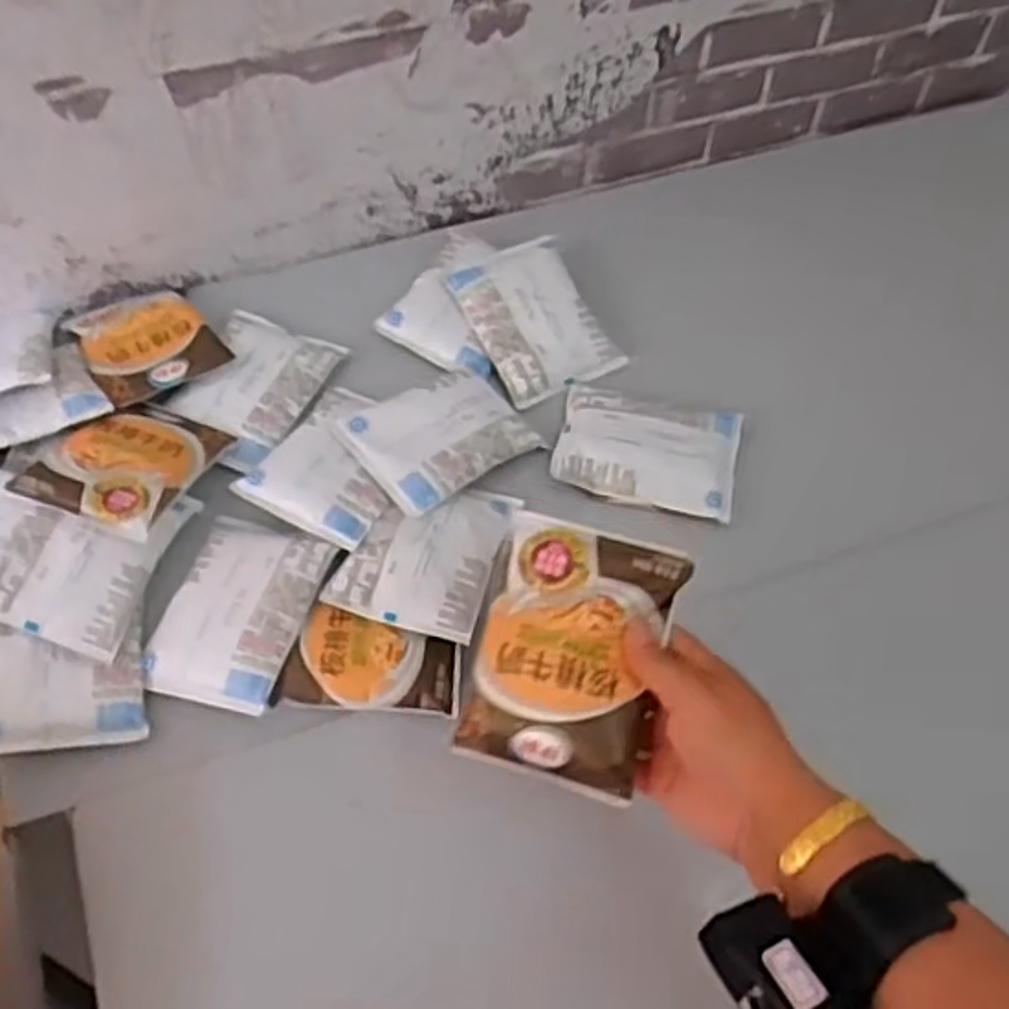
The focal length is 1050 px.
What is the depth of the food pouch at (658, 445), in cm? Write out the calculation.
Endpoints: (556, 439), (734, 471)
Actual span ≈ 13.2 cm
Apparent span = √((734 - 556)² + (471 - 439)²) = 181 px
Depth = focal length × actual span / apparent span = 1050 × 13.2 / 181 = 76.6 cm
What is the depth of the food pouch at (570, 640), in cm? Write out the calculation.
Endpoints: (604, 532), (536, 773)
Actual span ≈ 12.8 cm
Apparent span = √((604 - 536)² + (773 - 532)²) = 250 px
Depth = focal length × actual span / apparent span = 1050 × 12.8 / 250 = 53.8 cm
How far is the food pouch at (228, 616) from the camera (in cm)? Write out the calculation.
Endpoints: (273, 529), (195, 702)
Actual span ≈ 12.3 cm
Apparent span = √((273 - 195)² + (702 - 529)²) = 190 px
Depth = focal length × actual span / apparent span = 1050 × 12.3 / 190 = 68.0 cm
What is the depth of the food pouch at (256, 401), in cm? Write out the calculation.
Endpoints: (323, 340), (227, 467)
Actual span ≈ 12.0 cm
Apparent span = √((323 - 227)² + (467 - 340)²) = 159 px
Depth = focal length × actual span / apparent span = 1050 × 12.0 / 159 = 79.2 cm
